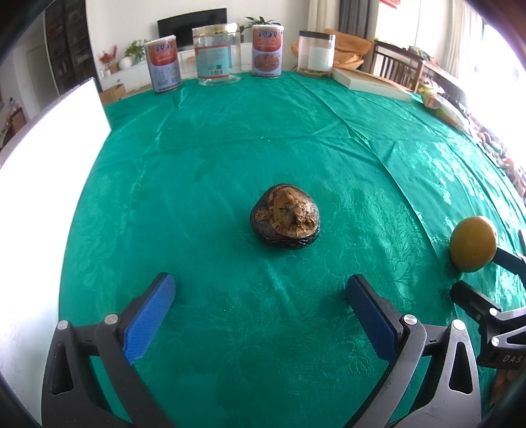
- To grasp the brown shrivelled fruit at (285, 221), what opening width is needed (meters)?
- Just about 0.041 m.
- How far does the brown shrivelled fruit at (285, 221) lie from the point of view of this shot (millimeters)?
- Close to 112 mm.
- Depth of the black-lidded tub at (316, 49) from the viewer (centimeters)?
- Roughly 31.4 cm from the viewpoint.
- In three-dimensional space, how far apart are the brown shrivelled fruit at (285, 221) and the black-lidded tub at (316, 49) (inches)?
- Straight line: 17.0 in.
